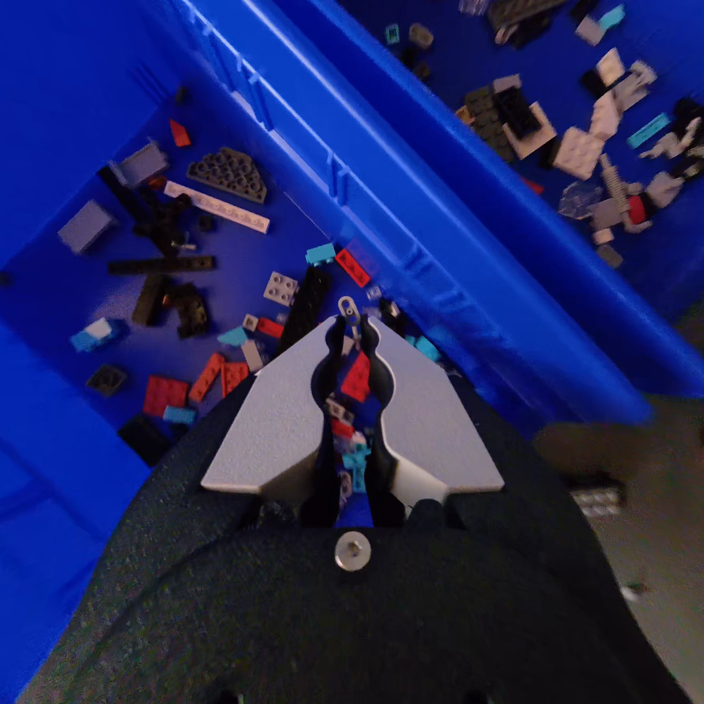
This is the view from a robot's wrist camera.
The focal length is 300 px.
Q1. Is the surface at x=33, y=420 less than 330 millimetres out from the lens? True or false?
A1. true

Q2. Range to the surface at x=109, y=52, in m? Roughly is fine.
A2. The depth is 0.15 metres.

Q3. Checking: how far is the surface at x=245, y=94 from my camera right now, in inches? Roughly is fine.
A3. Its depth is about 5 inches.

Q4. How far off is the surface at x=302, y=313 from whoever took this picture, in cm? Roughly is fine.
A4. Approximately 18 centimetres.

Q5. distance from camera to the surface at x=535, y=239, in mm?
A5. Around 97 millimetres.

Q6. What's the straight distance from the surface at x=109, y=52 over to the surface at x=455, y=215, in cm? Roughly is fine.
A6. ~19 centimetres

